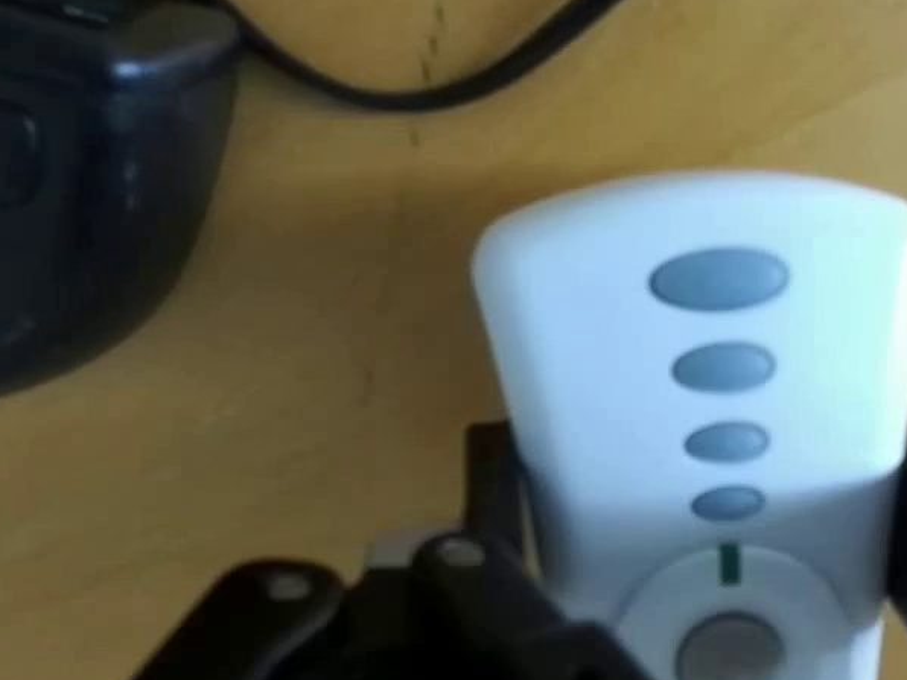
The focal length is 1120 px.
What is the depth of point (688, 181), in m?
0.147
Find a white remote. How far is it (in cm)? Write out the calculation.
Position in the image: (699, 297)
Edges: (513, 425), (895, 474)
Apparent span = sqrt((895 - 513)**2 + (474 - 425)**2) = 385 px
Physical span ~ 5.3 cm
Depth = focal length * physical span / apparent span = 1120 * 5.3 / 385 = 15.4 cm
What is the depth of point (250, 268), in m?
0.183
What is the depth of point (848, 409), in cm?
15.0
